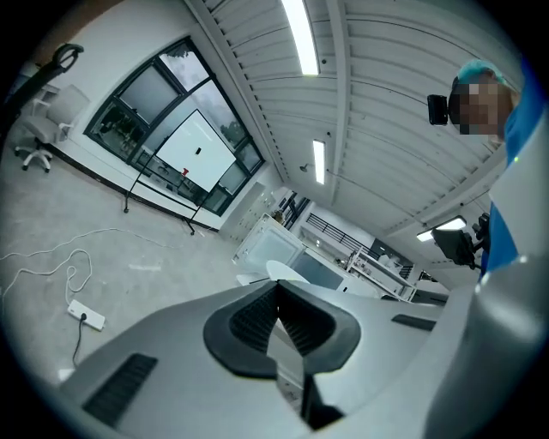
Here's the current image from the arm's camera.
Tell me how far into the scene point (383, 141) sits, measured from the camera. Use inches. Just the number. 53.9
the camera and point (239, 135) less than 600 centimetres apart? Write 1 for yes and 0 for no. 1
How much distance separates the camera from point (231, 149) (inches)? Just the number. 109.8
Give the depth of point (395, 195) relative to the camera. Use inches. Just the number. 77.8
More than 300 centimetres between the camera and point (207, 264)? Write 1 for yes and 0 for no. 0
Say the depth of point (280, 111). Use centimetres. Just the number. 207.3
